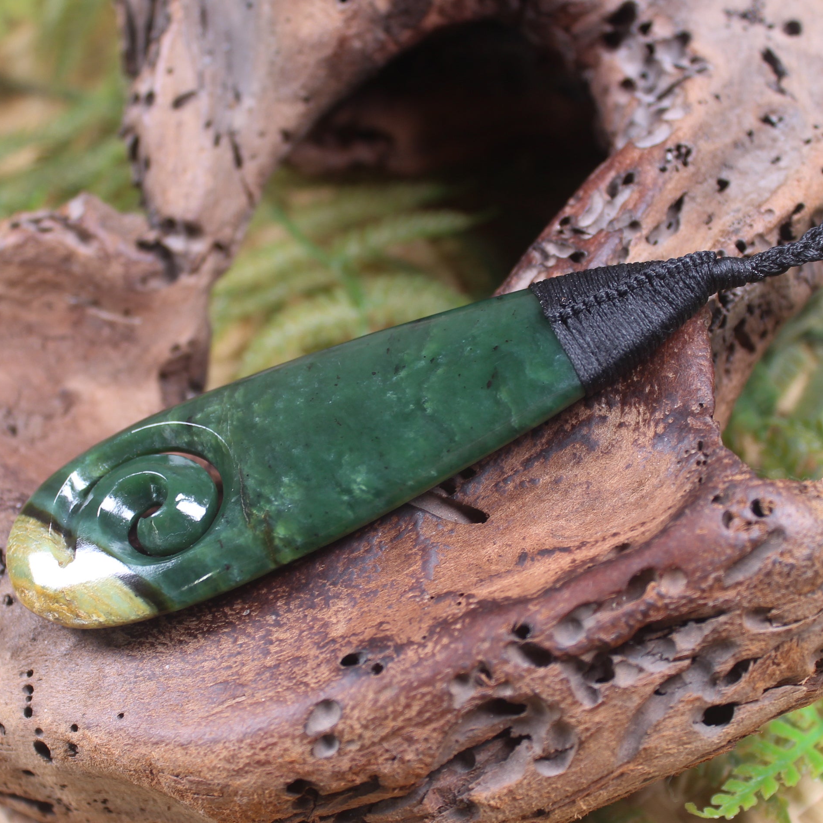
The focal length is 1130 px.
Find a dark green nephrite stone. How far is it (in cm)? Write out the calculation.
Location: (282, 464)
Opposite edges: (14, 583), (558, 345)
Apparent size = sqrt((558 - 14)**2 + (583 - 345)**2) = 594 px
Real size ~ 6.0 cm
Distance = focal length * real size / apparent size = 1130 * 6.0 / 594 = 11.4 cm
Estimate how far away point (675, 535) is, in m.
0.103
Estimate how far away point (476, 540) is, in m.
0.113
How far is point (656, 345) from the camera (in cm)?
11.2
